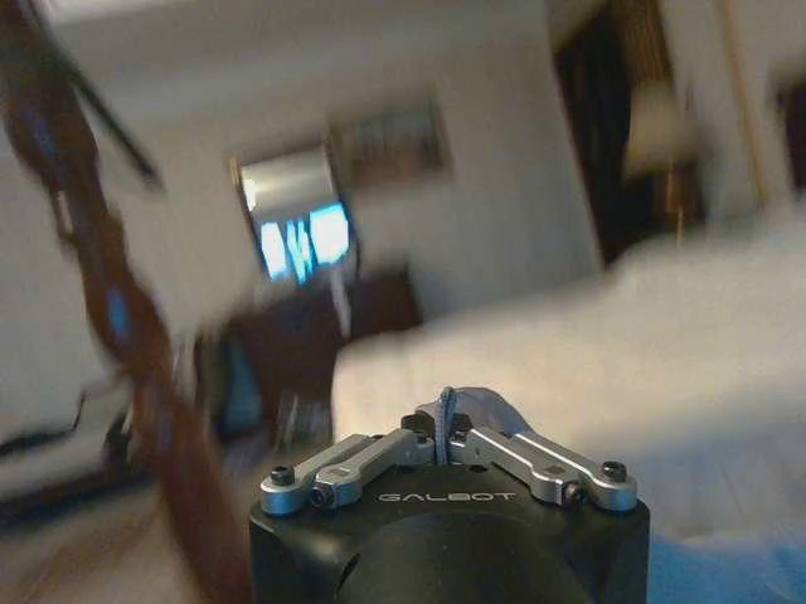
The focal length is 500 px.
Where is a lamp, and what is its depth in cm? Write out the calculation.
Pixel: (661, 145)
Edge pixels: (625, 162), (696, 158)
Apparent size = √((696 − 625)² + (162 − 158)²) = 71 px
Actual size ≈ 37.3 cm
Depth = focal length × actual size / apparent size = 500 × 37.3 / 71 = 262.7 cm
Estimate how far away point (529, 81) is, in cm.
378.9
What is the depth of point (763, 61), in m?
2.156
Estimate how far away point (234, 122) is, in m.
3.465
